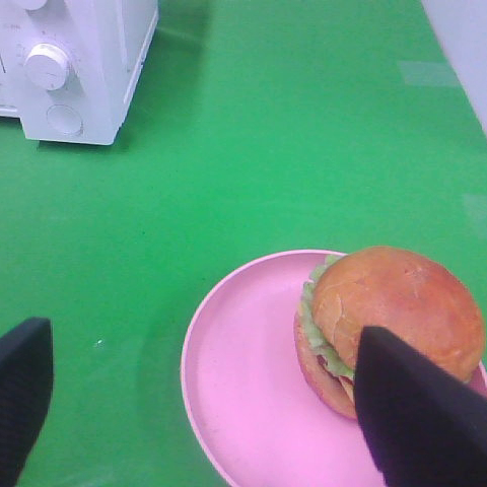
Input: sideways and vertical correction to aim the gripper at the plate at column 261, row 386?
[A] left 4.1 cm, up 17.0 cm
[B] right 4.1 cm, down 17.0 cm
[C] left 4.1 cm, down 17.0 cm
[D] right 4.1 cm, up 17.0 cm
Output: [B] right 4.1 cm, down 17.0 cm
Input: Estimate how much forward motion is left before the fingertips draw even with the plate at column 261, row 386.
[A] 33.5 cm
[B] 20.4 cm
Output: [B] 20.4 cm
